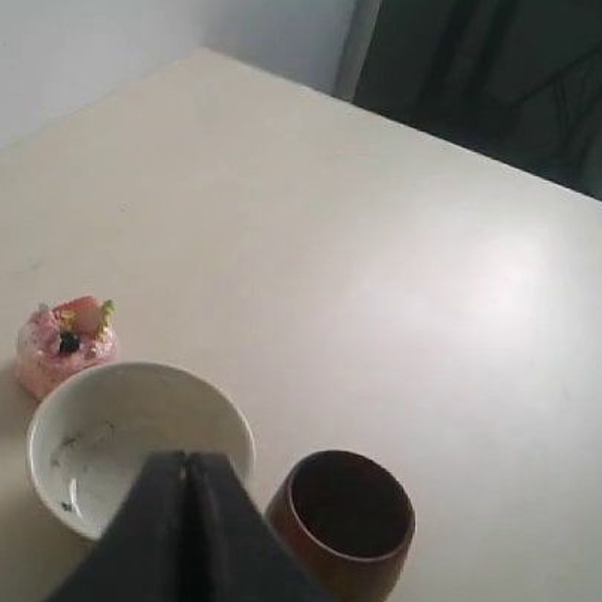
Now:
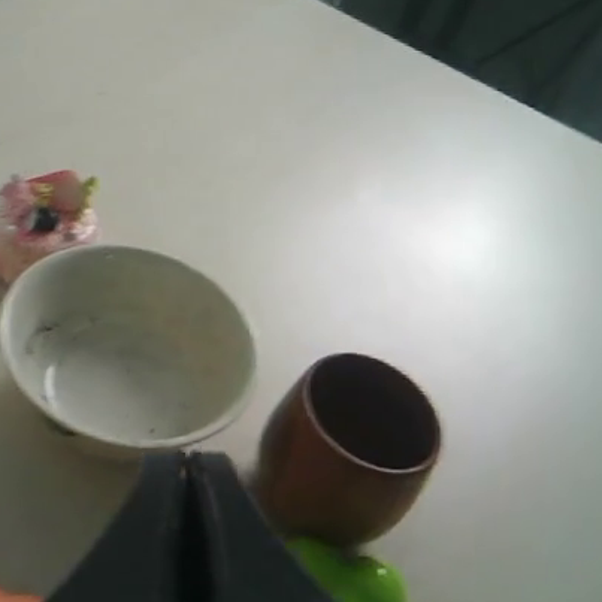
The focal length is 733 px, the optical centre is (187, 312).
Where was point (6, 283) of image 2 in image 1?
[38, 399]
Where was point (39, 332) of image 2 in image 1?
[64, 444]
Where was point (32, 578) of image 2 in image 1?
out of view
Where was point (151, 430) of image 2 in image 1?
hidden
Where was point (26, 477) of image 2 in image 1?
[54, 578]
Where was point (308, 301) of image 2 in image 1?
[313, 391]
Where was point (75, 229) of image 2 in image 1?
[94, 347]
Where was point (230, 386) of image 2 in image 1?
hidden
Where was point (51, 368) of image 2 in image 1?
[74, 476]
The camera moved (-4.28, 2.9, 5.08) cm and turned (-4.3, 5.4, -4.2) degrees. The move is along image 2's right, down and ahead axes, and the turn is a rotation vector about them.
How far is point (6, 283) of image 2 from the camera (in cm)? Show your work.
In image 1: (38, 399)
Lens distortion: small
Without the rotation = (38, 399) rotated by (4.3, -5.4, 4.2) degrees = (-39, 331)
Parallax in y = 331 - 283 = 48 px
Pixels from centre = 331 - 312 = 19 px
Depth = (focal length × move down - pixels from centre × move ahead) / parallax = (733 × 2.9 - 19 × 5.08) / 48 = (2125.7 - 96.52) / 48 = 2029.18 / 48 = 42.3 cm
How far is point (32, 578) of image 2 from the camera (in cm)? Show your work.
In image 1: out of view, so can't triangulate
Depth by eye ≈ 32.2 cm
